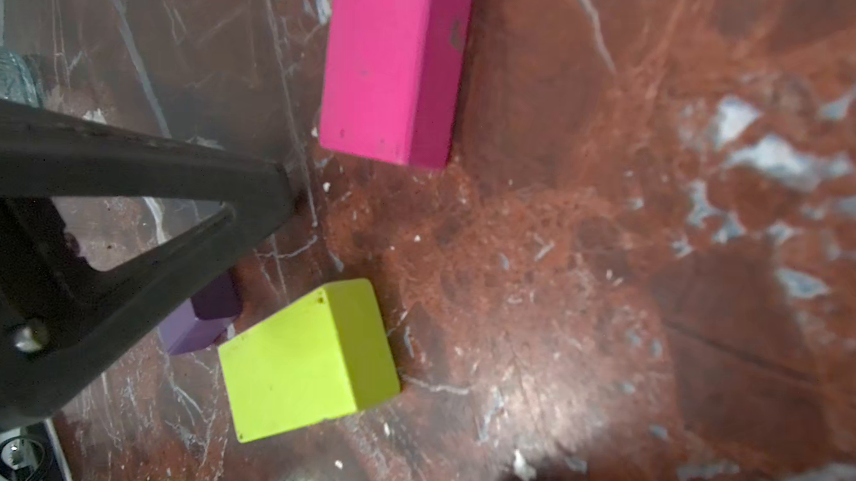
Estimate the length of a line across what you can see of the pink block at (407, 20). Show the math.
Real span ≈ 3.0 cm
Edges: (332, 12), (466, 28)
Span in the image = √((466 − 332)² + (28 − 12)²) = 135 px
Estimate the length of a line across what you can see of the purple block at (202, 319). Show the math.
Real span ≈ 3.3 cm
Edges: (164, 348), (237, 294)
Span in the image = √((237 − 164)² + (348 − 294)²) = 91 px
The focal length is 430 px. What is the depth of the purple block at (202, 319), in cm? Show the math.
Depth = focal length × real span / span in the image = 430 × 3.3 / 91 = 15.6 cm
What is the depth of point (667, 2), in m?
0.072
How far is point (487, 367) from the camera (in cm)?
9.6
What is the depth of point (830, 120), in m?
0.061
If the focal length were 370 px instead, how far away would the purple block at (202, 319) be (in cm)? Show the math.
Depth = focal length × real span / span in the image = 370 × 3.3 / 91 = 13.4 cm
